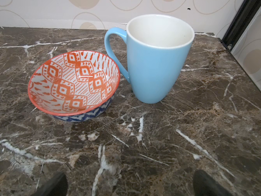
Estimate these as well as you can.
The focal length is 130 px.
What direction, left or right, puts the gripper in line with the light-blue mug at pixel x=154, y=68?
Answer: Right.
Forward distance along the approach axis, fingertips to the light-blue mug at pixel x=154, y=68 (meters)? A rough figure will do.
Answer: Around 0.10 m.
